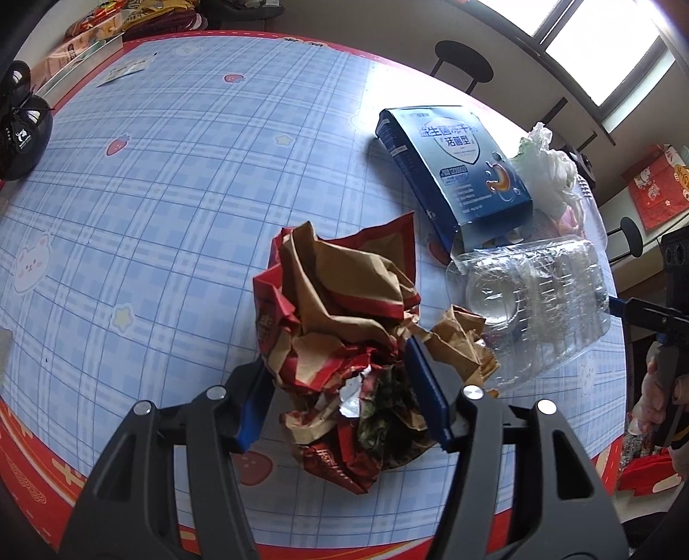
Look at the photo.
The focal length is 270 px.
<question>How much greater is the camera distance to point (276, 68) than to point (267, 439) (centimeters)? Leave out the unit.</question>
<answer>13.8</answer>
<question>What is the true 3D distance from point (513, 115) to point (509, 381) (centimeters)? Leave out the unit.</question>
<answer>144.6</answer>
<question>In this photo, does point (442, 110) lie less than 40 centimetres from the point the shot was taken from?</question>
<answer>Yes</answer>
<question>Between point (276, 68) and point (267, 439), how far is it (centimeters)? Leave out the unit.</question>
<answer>39.6</answer>
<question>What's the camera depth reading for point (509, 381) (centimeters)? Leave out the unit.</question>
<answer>15.4</answer>
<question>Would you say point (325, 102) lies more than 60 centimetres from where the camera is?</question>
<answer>No</answer>
